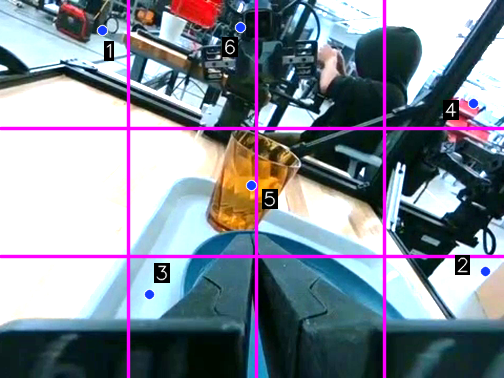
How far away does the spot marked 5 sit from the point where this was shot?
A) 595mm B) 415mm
B)
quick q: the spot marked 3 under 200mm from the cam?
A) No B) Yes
A)
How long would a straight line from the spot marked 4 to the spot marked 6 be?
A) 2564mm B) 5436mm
B)
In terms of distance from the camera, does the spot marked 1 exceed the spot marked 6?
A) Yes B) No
A)
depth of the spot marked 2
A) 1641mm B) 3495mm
B)
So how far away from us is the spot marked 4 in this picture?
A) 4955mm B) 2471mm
A)
